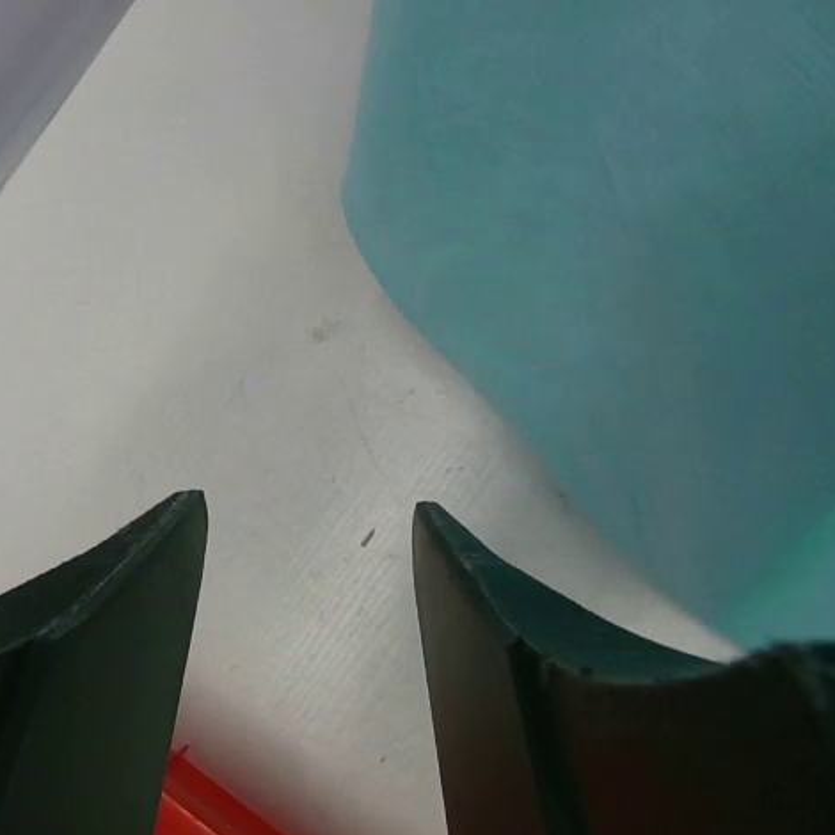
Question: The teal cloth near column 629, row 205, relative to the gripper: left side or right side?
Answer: right

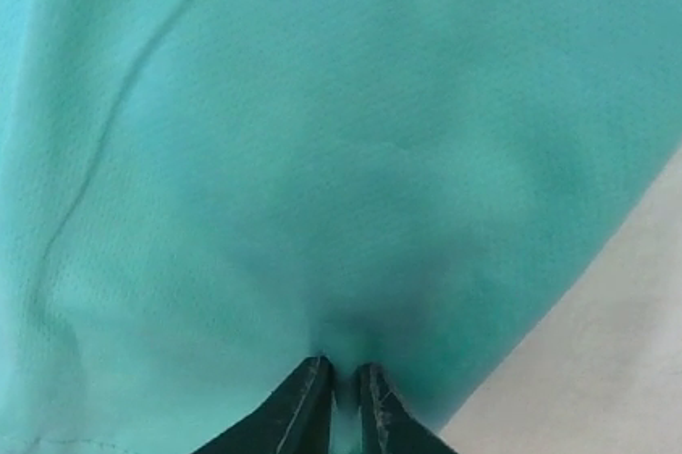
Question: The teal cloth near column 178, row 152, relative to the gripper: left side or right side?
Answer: left

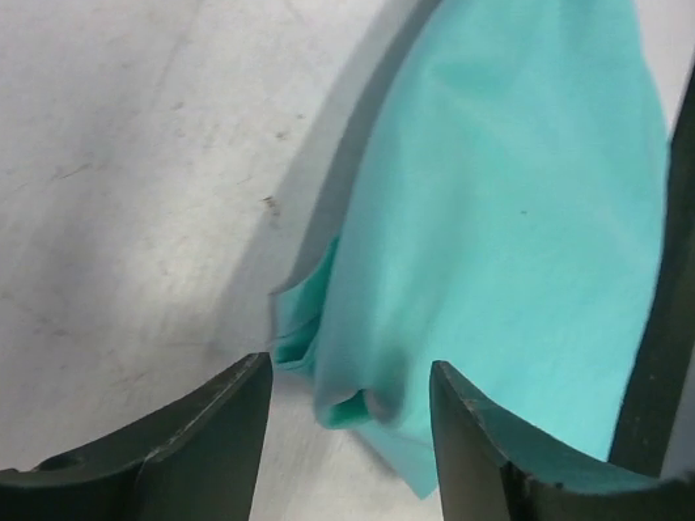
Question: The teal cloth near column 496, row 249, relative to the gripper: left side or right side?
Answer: right

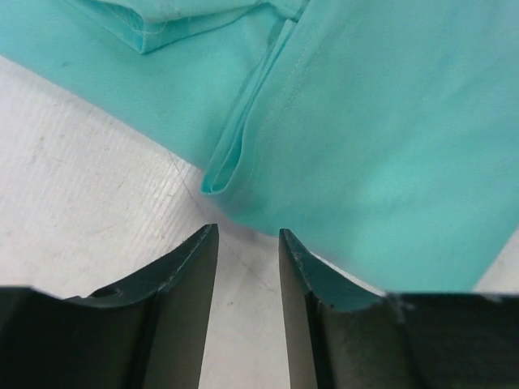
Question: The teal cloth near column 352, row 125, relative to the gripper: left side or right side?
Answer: right

